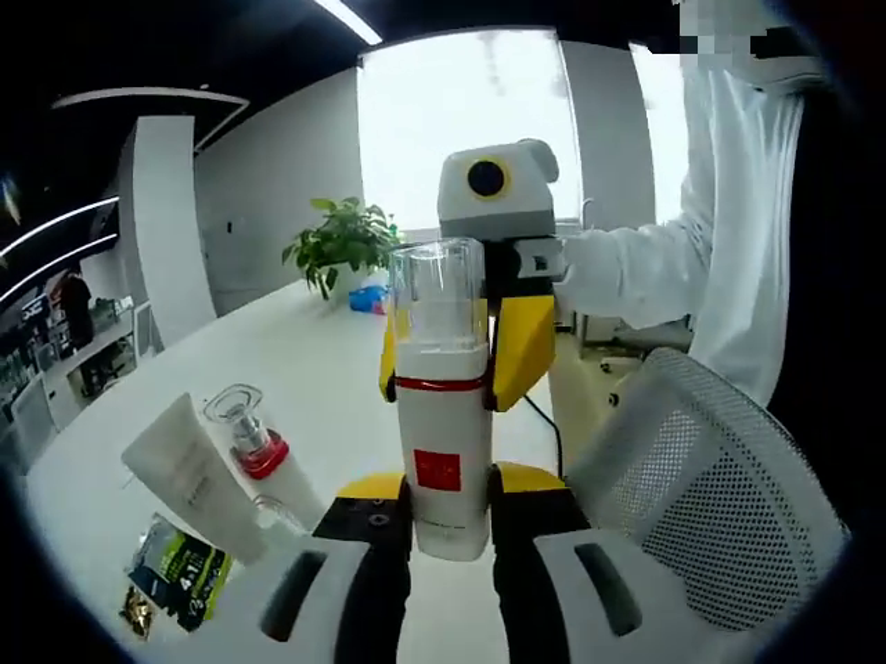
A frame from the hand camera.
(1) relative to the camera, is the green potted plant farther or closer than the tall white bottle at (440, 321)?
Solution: farther
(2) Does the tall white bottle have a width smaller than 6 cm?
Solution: yes
